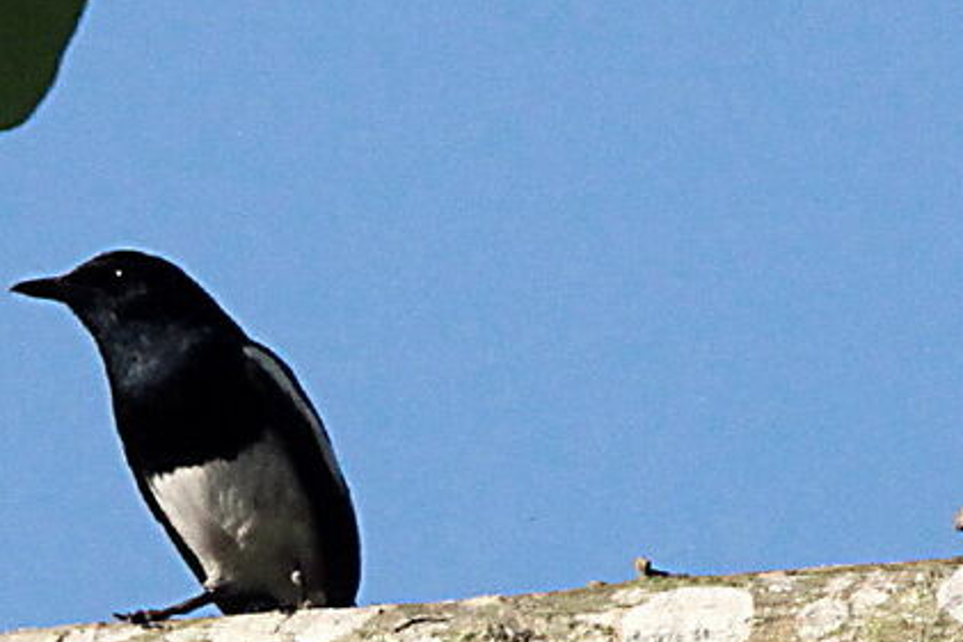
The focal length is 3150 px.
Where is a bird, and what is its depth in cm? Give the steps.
Position in the image: (216, 442)
Edge pixels: (101, 254), (316, 606)
Size in pixels = sqrt((316 - 101)^2 + (606 - 254)^2) = 412 px
Actual size: about 12.3 cm
Distance from the camera = focal length * actual size / size in pixels = 3150 * 12.3 / 412 = 94.0 cm
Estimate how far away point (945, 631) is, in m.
0.50
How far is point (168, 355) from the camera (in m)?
0.95
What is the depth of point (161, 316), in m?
0.97
